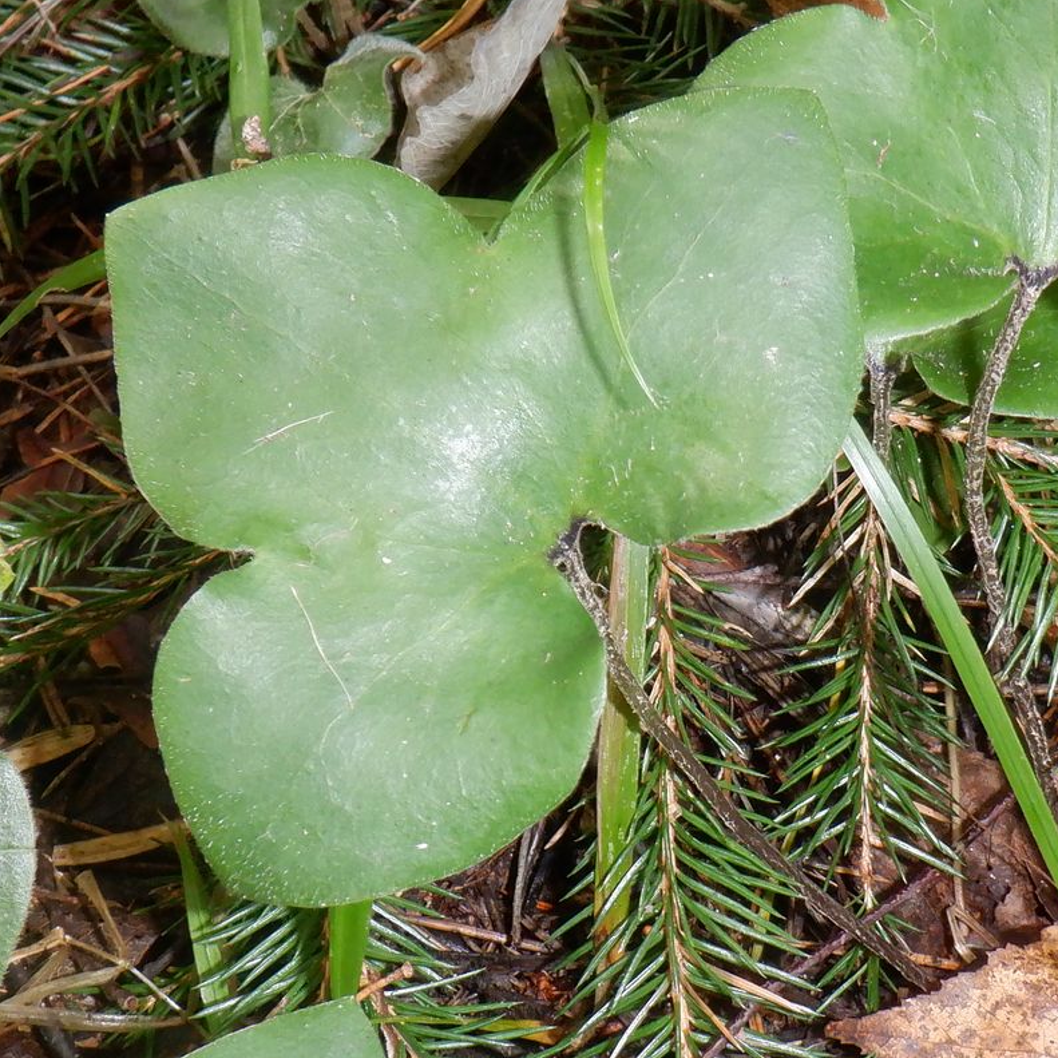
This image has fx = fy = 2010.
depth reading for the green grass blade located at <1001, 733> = 0.20 m.
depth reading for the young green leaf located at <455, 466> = 0.18 m.
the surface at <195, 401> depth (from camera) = 0.18 m.
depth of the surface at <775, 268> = 0.18 m.
